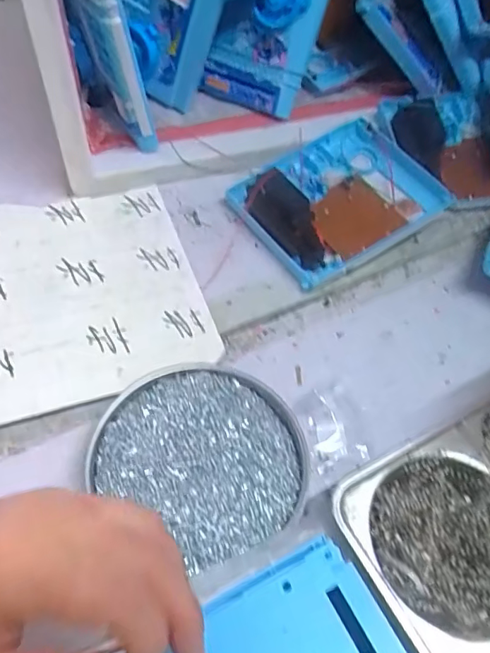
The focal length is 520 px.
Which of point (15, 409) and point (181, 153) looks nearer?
point (15, 409)

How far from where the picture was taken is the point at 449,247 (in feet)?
1.601

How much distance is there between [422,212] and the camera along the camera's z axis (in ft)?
1.515

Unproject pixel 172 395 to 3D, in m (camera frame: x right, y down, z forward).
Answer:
(-0.049, 0.047, 0.354)

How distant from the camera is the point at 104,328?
1.300ft

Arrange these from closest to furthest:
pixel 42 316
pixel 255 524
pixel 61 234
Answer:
pixel 255 524 → pixel 42 316 → pixel 61 234

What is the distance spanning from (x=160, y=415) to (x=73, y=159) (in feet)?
0.823

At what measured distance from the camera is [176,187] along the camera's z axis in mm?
509

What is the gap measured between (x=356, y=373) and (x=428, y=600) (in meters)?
0.165

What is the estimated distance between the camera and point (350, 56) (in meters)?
0.580

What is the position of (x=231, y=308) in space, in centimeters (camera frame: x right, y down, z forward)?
(-1.1, -1.5, 42.3)

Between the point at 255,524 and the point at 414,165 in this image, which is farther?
the point at 414,165

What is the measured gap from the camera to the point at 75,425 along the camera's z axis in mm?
360

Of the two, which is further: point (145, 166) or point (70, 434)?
point (145, 166)

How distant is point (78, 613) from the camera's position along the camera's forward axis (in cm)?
17.5

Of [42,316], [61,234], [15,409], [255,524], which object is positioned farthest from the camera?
[61,234]

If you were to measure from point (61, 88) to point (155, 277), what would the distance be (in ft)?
0.541

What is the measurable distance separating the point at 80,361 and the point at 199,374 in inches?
3.53

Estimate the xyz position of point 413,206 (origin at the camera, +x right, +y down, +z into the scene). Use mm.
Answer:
(154, -110, 475)

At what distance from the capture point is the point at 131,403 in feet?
1.159

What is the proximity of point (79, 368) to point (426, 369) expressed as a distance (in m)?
0.264

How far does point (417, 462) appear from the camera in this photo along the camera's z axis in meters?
0.322

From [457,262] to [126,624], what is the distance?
1.360 feet
